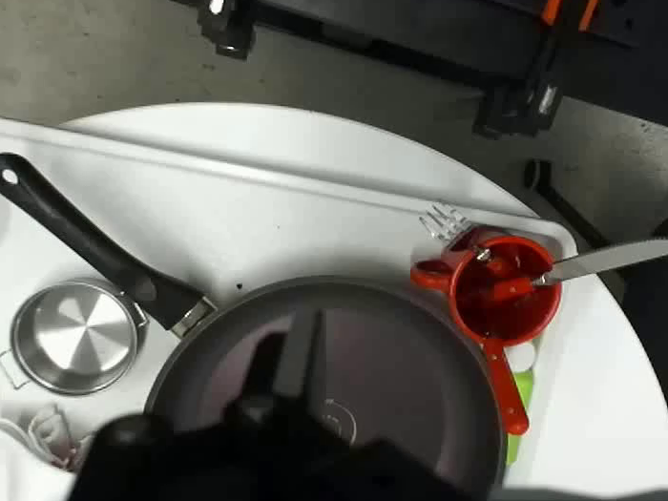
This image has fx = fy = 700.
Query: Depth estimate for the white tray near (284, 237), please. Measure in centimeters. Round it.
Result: 60
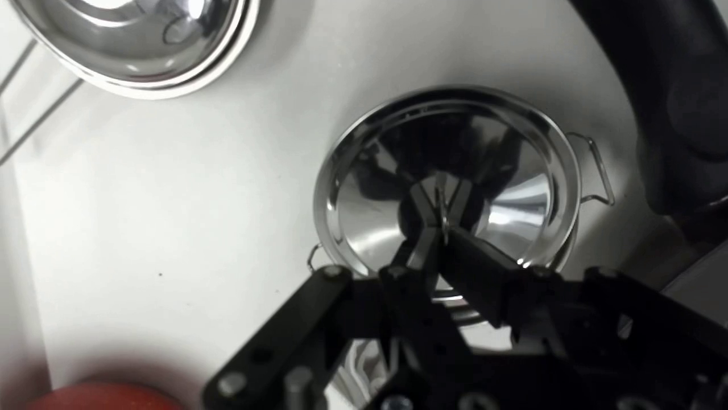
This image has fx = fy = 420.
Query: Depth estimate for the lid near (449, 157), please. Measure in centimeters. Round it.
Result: 18
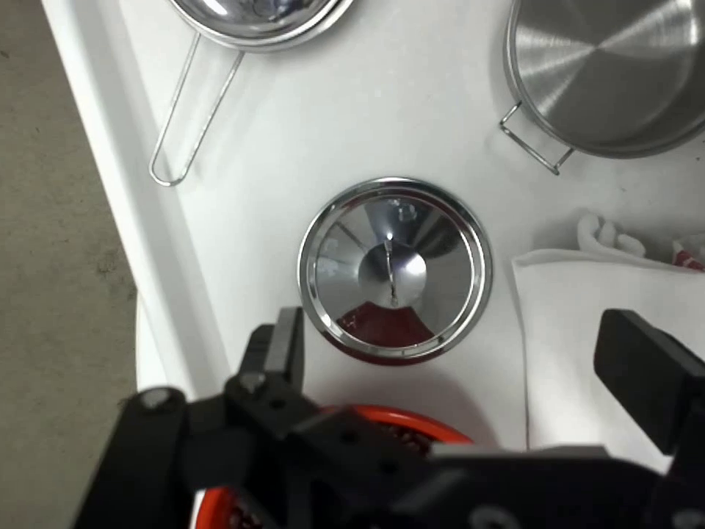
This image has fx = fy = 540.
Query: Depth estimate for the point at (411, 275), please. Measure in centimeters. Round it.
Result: 28
